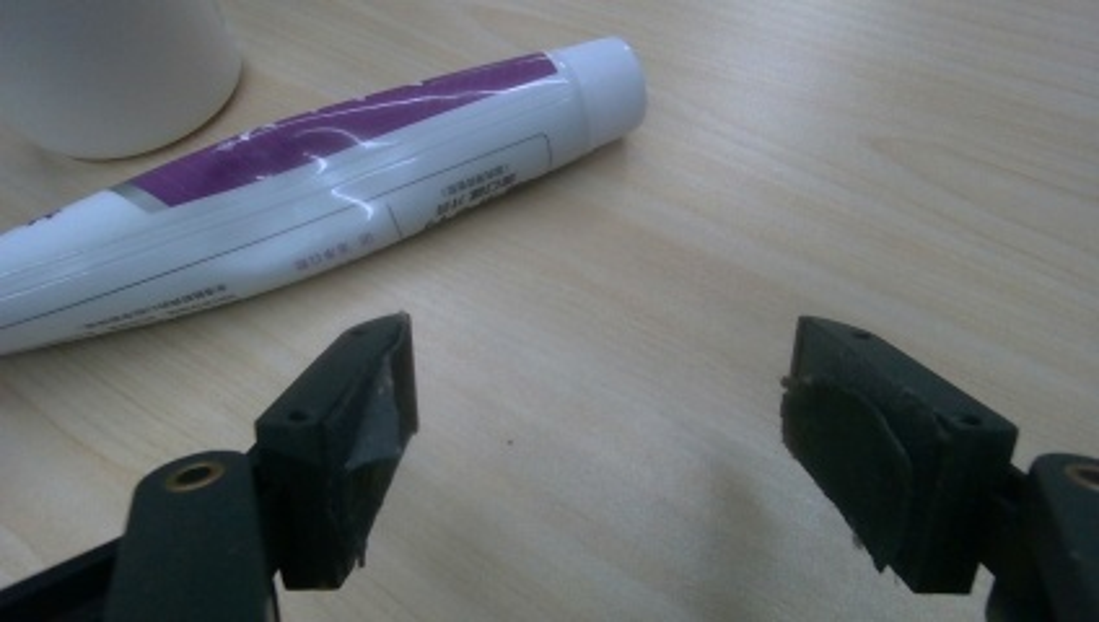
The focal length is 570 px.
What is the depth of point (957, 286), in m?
0.14
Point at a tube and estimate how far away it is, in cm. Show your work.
Position in the image: (309, 190)
Edge pixels: (290, 120), (337, 262)
Span in pixels = sqrt((337 - 290)^2 + (262 - 120)^2) = 150 px
Physical span ≈ 3.6 cm
Depth = focal length * physical span / span in pixels = 570 * 3.6 / 150 = 13.7 cm
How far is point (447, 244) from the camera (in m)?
0.15
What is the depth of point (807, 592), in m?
0.11
